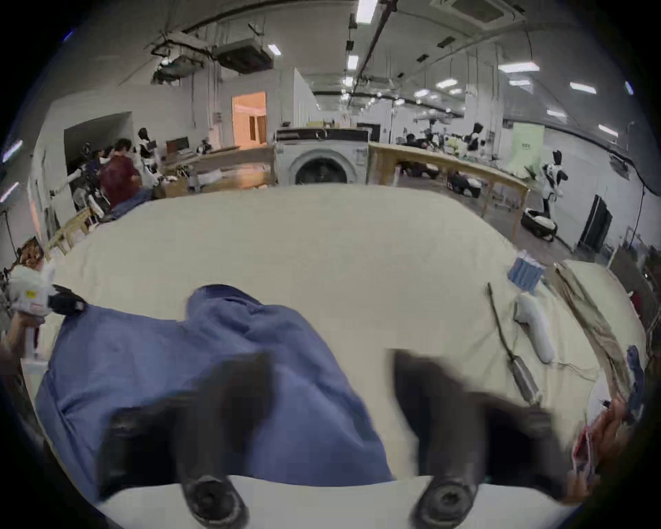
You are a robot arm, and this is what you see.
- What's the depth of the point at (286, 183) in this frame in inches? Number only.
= 49.0
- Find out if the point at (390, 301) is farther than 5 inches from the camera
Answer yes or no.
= yes
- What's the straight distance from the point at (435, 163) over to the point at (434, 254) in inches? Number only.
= 43.0
